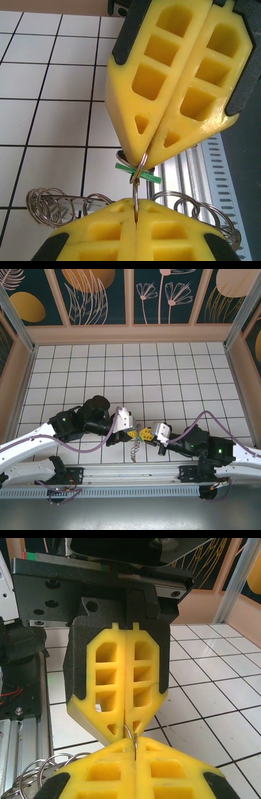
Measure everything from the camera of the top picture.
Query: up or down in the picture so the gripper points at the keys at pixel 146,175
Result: up
